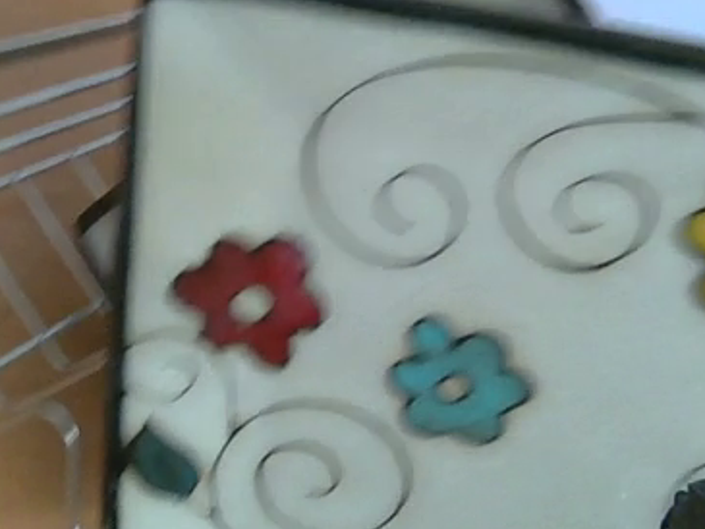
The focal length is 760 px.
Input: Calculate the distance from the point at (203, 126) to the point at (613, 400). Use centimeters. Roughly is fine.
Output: roughly 12 cm
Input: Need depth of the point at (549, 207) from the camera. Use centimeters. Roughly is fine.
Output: It's 17 cm away.
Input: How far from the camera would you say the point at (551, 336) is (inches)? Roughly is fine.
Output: The depth is 7 in.
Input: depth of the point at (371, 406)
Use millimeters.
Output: Estimated at 201 mm.
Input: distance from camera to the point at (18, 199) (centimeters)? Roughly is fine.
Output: Approximately 33 cm.
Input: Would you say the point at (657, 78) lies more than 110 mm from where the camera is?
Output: Yes.
